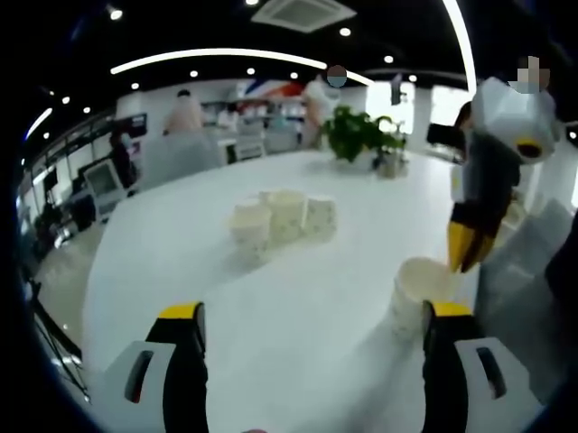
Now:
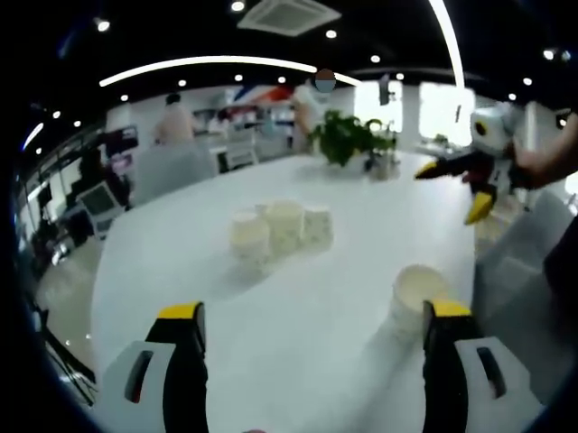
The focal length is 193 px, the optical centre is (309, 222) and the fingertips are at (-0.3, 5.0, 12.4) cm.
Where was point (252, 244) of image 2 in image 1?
[251, 228]
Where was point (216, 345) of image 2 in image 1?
[216, 340]
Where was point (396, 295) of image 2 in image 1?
[398, 288]
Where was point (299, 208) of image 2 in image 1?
[302, 197]
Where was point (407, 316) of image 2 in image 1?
[408, 311]
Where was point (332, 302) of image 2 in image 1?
[331, 293]
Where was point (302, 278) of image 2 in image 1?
[301, 267]
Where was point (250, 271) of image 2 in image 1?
[249, 258]
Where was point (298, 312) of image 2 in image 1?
[295, 302]
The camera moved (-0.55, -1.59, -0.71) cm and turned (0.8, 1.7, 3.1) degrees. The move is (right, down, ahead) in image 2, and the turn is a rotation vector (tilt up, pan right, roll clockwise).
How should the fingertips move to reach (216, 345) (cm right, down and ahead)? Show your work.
In image 1: (216, 340)
Lens distortion: too large to triangulate
Estimated depth ~ 20.0 cm
Right of the camera ~ -12.7 cm
Down from the camera ~ 16.9 cm
From the fingertips = (right, down, depth) - fingertips = (-12.7, 16.9, 20.0) - (-0.3, 5.0, 12.4) = (-12.4, 11.9, 7.6) cm
Would the fingertips close on that exact spot? no
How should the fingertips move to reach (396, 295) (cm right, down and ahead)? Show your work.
In image 1: (398, 288)
Lens distortion: too large to triangulate
Estimated depth ~ 17.7 cm
Right of the camera ~ 9.2 cm
Down from the camera ~ 7.7 cm
From the fingertips = (right, down, depth) - fingertips = (9.2, 7.7, 17.7) - (-0.3, 5.0, 12.4) = (9.5, 2.7, 5.3) cm
Would the fingertips close on that exact spot? no
